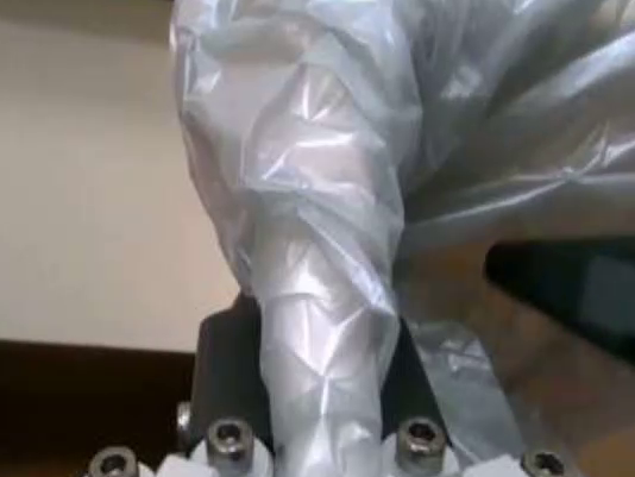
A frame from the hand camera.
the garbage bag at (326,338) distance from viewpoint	0.108 m.
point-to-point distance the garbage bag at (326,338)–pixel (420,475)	0.024 m.
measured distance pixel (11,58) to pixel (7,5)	0.018 m.
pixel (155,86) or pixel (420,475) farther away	Pixel (155,86).
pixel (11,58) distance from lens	0.257 m.
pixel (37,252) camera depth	0.282 m.
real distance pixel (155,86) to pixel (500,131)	0.185 m.
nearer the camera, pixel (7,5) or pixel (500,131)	Pixel (500,131).
